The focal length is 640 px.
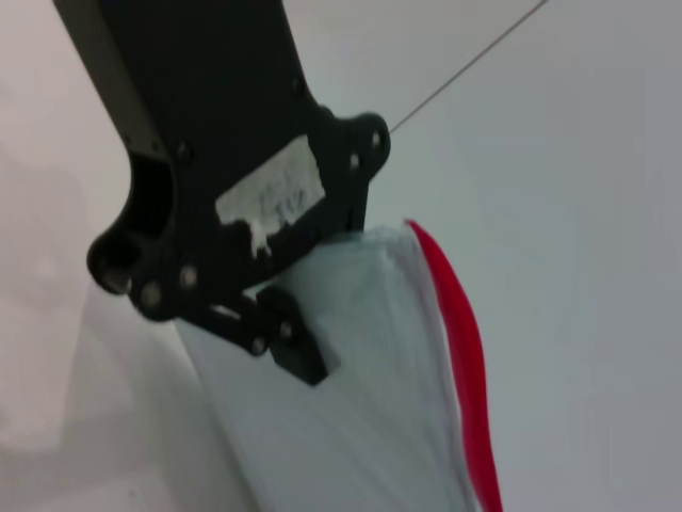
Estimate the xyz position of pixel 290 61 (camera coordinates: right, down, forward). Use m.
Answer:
(-0.012, -0.041, 0.135)

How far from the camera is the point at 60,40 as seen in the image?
0.345 metres

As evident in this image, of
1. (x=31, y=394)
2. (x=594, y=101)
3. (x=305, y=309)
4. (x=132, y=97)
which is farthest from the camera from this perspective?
(x=594, y=101)

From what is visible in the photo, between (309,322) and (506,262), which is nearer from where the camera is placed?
(309,322)

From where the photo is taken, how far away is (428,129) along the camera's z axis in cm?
47.9

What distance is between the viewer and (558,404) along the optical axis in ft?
1.194

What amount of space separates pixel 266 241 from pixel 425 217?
0.334 metres

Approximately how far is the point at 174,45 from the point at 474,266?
13.12 inches

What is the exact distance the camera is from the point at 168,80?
0.118m

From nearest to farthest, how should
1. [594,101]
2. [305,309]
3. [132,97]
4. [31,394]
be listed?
[132,97], [305,309], [31,394], [594,101]

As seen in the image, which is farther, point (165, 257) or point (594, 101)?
point (594, 101)

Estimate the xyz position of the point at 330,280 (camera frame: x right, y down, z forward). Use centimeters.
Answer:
(-0.4, 0.5, 15.2)

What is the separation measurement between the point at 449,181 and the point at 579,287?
0.409 feet

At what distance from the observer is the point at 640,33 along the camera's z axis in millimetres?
379

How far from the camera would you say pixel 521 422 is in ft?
1.237

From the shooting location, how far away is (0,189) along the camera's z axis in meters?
0.288

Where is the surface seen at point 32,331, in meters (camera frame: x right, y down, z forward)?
(-0.132, 0.031, 0.273)

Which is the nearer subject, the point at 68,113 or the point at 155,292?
the point at 155,292

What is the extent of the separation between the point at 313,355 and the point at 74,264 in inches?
7.06

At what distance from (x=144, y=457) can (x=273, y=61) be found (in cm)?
21.3

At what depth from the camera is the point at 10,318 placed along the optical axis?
0.268 meters

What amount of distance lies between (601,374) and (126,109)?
30.6 centimetres

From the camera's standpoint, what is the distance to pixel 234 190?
13.2 cm
